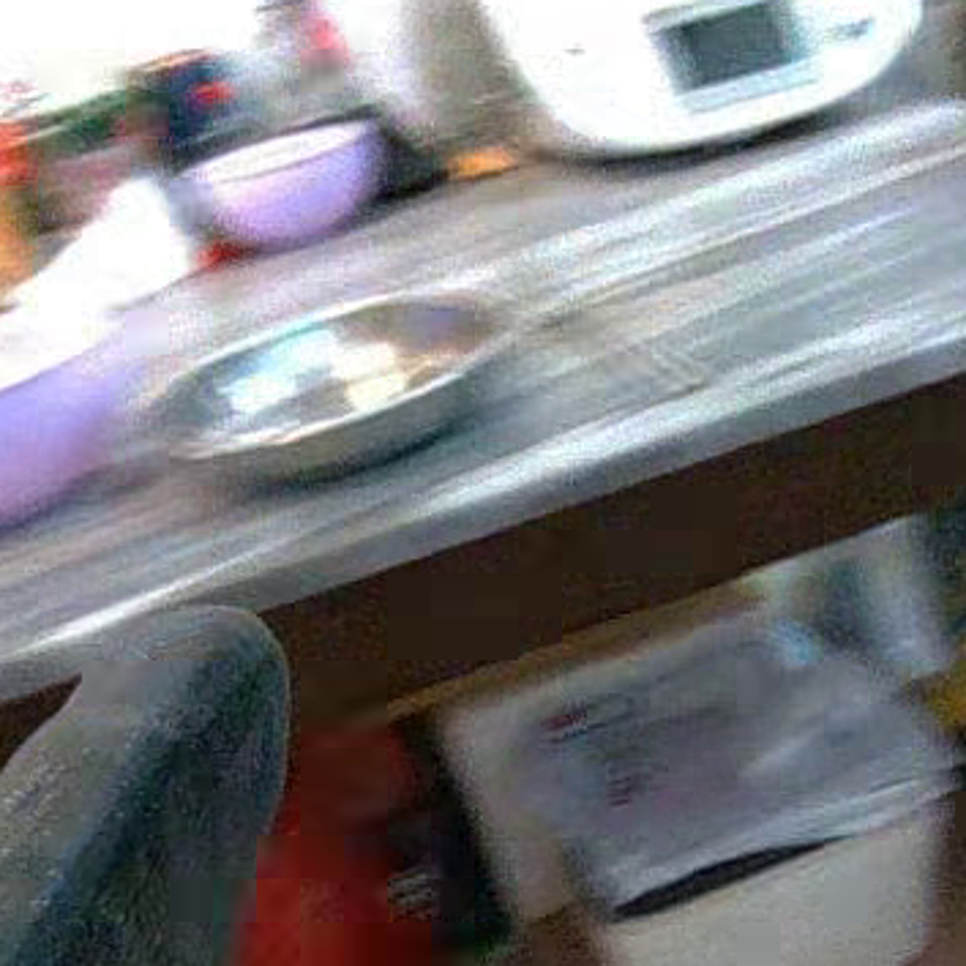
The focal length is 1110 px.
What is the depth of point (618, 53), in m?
0.765
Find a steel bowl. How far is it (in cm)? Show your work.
Pixel: (334, 391)
Opposite edges: (174, 438), (506, 340)
Span in pixels = √((506 − 174)² + (438 − 340)²) = 346 px
Real span ≈ 14.7 cm
Distance = focal length × real span / span in pixels = 1110 × 14.7 / 346 = 47.2 cm
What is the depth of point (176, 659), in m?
0.087
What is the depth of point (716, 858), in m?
0.891
